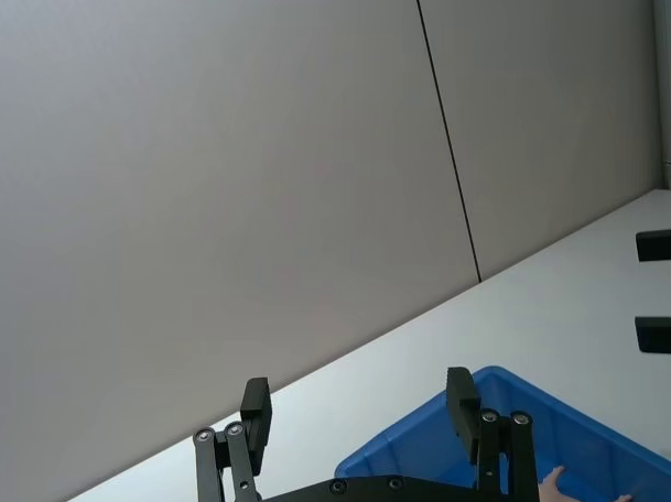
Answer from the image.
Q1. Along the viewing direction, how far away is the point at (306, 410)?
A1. 52.8 cm

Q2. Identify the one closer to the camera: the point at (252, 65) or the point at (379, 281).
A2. the point at (252, 65)

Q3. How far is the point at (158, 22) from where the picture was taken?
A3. 45.2 cm

